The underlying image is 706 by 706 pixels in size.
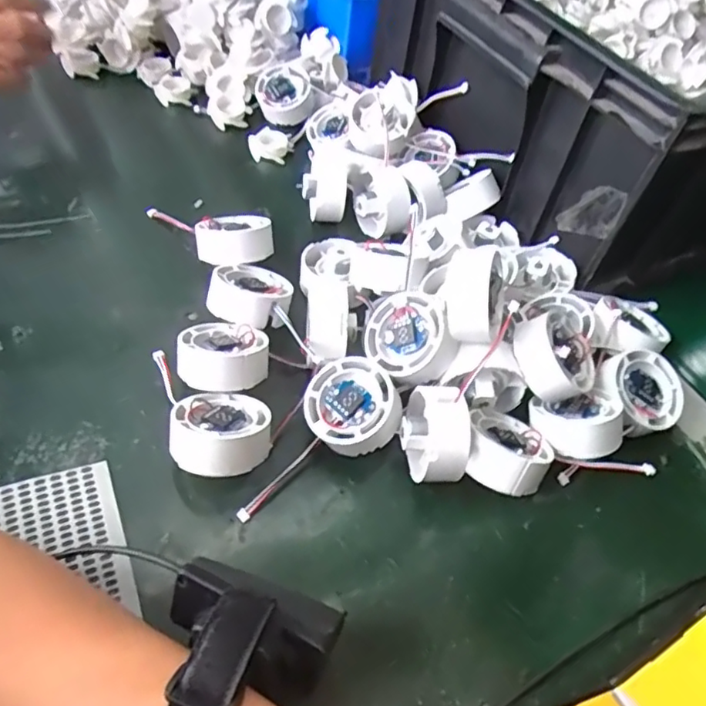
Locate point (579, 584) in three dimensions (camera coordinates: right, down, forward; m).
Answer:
(0.124, 0.127, 0.325)

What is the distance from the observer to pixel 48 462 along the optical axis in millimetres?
335

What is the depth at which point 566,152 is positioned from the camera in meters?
0.425

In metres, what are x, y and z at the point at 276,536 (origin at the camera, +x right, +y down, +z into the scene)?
(-0.042, 0.100, 0.324)

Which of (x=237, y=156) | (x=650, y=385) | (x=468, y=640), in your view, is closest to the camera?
(x=468, y=640)

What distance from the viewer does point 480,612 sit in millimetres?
309

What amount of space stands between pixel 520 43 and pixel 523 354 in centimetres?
22.7

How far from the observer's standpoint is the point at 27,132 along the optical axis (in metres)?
0.643

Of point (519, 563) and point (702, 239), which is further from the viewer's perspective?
point (702, 239)

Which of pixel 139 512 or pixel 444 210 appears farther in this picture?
pixel 444 210

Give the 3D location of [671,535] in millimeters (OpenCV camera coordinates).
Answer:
(188, 108, 351)

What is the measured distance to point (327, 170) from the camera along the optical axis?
19.41 inches

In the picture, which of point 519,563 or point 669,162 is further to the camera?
point 669,162

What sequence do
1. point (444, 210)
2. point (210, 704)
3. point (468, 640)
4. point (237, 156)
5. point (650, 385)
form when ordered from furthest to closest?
1. point (237, 156)
2. point (444, 210)
3. point (650, 385)
4. point (468, 640)
5. point (210, 704)

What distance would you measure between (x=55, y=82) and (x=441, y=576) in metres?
0.594

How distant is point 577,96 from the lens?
1.317 ft

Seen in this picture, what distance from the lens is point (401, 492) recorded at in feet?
1.146

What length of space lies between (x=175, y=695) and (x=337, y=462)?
17.0 cm

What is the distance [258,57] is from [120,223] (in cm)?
24.7

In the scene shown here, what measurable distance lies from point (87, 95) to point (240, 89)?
0.156 metres

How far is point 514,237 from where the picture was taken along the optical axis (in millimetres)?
488

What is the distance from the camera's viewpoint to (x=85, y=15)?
0.642 meters

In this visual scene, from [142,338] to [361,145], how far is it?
0.258 metres
